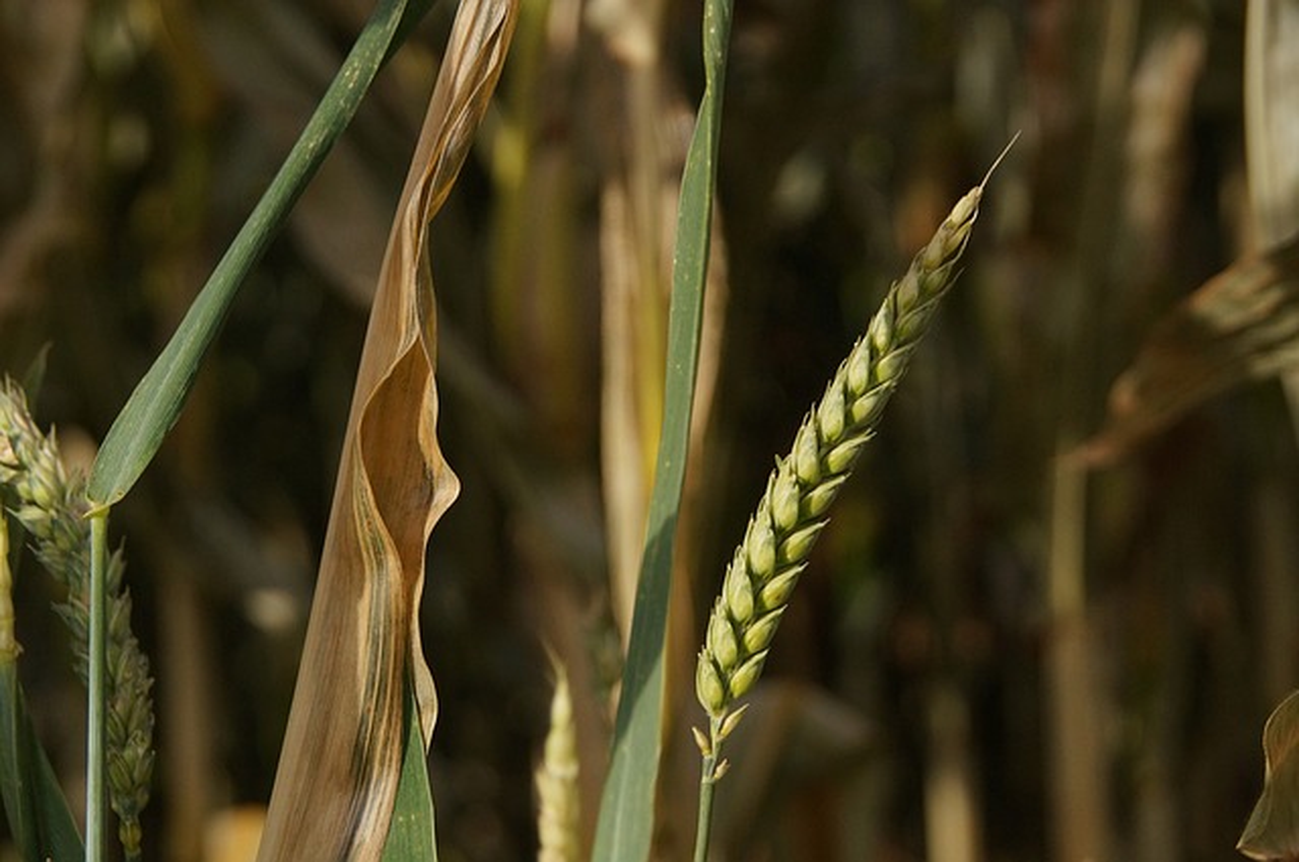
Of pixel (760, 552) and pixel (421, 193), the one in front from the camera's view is pixel (760, 552).
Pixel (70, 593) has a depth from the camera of forty centimetres.
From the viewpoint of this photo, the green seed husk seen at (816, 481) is thirty-seven centimetres away.
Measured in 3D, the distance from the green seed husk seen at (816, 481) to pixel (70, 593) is twelve centimetres.
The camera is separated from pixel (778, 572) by thirty-seven centimetres.
